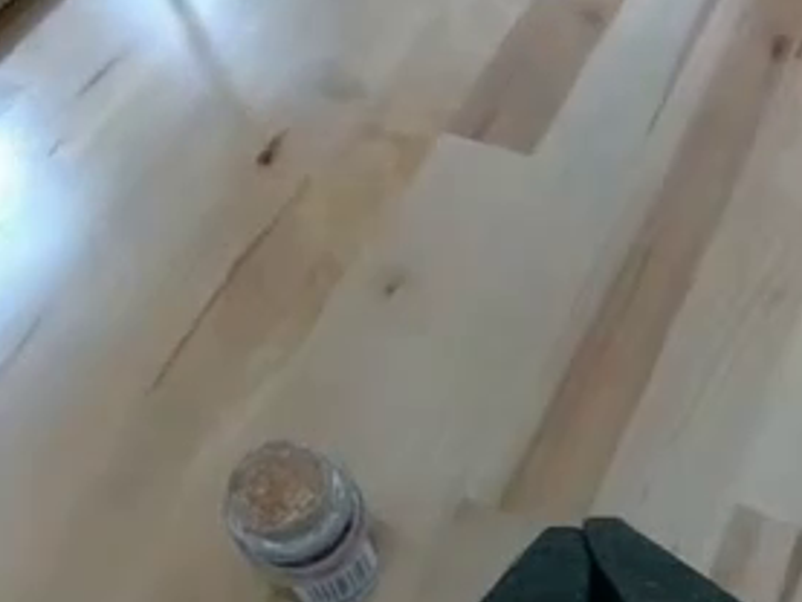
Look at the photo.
**Question:** Can you tell whether the small cork-topped jar located at 293,510 is broader than 3 in?
**Answer:** no

**Question:** Compute the depth of the small cork-topped jar located at 293,510 in camera coordinates. Use inches. A rough figure will do.
**Answer:** 11 in

